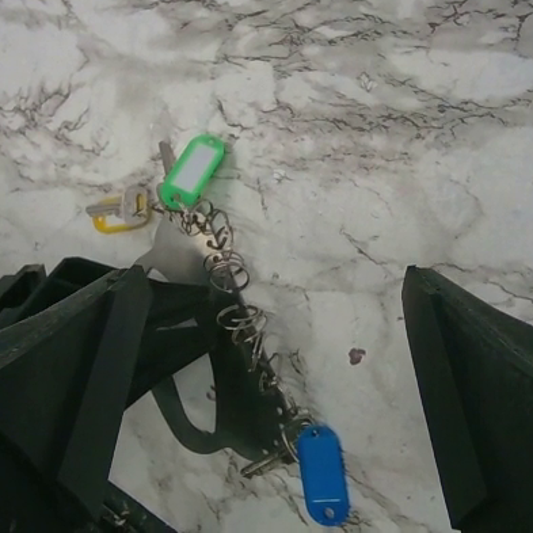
In a Cartesian frame with y pointing up over the image, would subtracting the y of the green key tag at <186, 181> from the y of the blue plastic tag at <319, 450> give a positive or negative number? Answer: negative
If the green key tag at <186, 181> rolls and bumps the blue plastic tag at <319, 450>, does the blue plastic tag at <319, 450> get pushed right or left as the camera sees it? Answer: right
If a level laser beam moves downward across the image from its top, which of the green key tag at <186, 181> or the blue plastic tag at <319, 450> does it cross first? Answer: the green key tag
Would denying that the blue plastic tag at <319, 450> is to the right of the green key tag at <186, 181> be a mistake? Answer: yes
